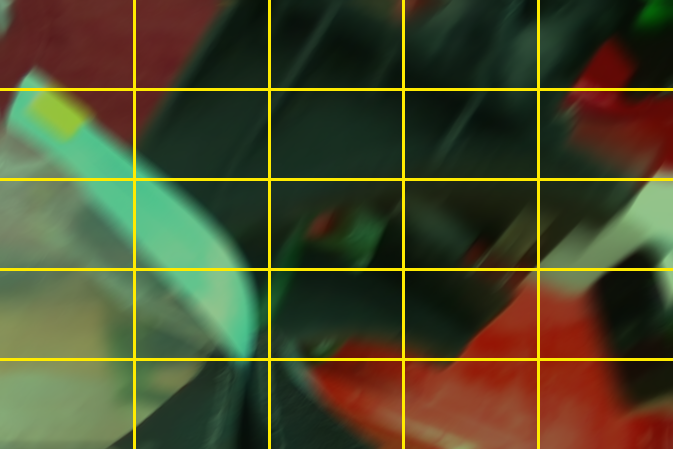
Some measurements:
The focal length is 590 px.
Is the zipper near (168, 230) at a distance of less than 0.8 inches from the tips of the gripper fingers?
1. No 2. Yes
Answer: 1
